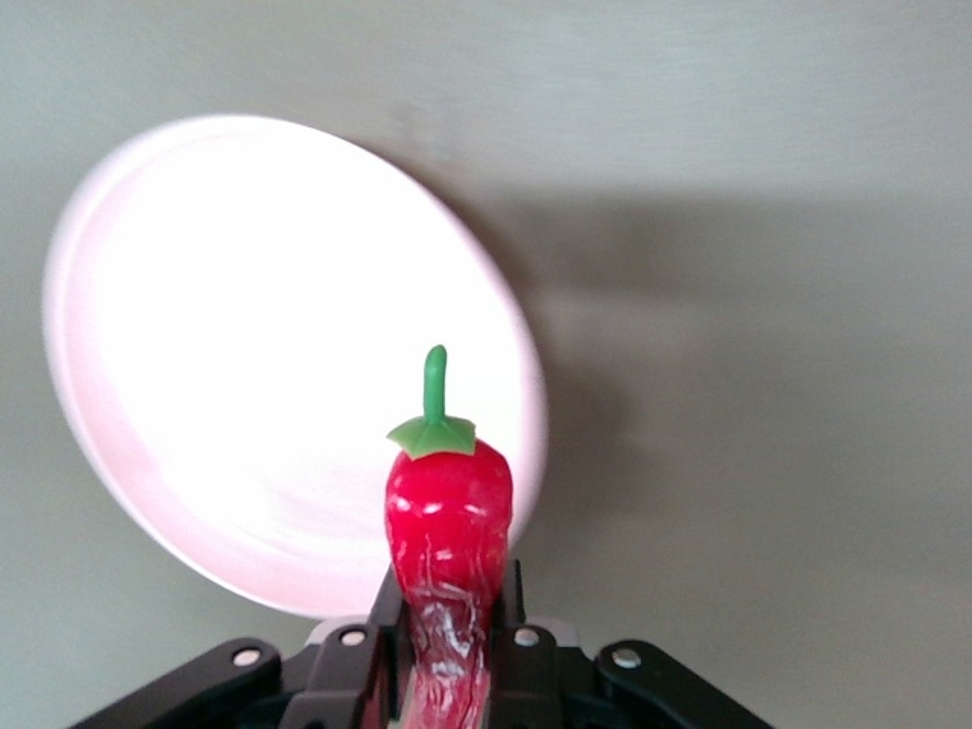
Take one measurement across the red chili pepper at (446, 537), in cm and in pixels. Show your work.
Real span: about 2.6 cm
Endpoints: (388, 537), (508, 537)
Apparent span = 508 - 388 = 120 px
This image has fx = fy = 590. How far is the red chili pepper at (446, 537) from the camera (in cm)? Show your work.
Distance = focal length * real span / apparent span = 590 * 2.6 / 120 = 12.8 cm
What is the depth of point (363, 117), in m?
0.208
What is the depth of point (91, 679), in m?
0.362
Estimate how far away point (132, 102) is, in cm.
22.4
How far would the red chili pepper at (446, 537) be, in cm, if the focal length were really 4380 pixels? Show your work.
Distance = focal length * real span / apparent span = 4380 * 2.6 / 120 = 94.9 cm
